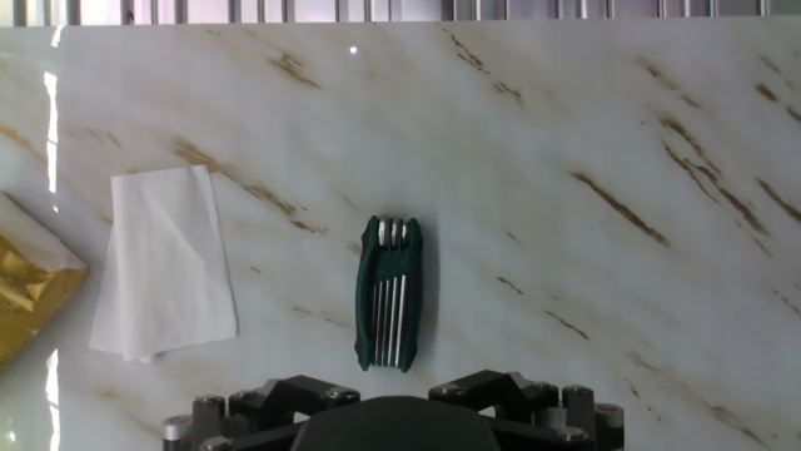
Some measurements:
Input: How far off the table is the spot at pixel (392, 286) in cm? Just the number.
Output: 2
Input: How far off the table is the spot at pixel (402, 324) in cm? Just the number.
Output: 2
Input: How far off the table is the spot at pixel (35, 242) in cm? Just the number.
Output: 3
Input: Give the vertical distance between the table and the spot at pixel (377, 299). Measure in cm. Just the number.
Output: 2
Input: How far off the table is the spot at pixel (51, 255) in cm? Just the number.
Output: 3
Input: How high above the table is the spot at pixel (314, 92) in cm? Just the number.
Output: 0
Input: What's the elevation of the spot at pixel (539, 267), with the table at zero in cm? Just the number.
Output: 0
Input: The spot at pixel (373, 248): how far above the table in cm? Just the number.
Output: 2
